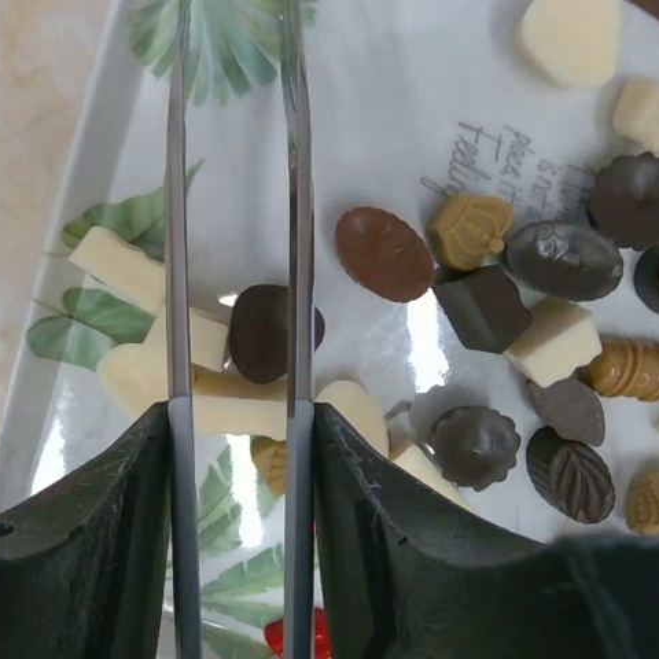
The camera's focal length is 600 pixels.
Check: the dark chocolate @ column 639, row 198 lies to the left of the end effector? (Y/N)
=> N.
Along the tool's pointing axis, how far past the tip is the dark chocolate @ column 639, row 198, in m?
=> 0.069 metres from the fingertips.
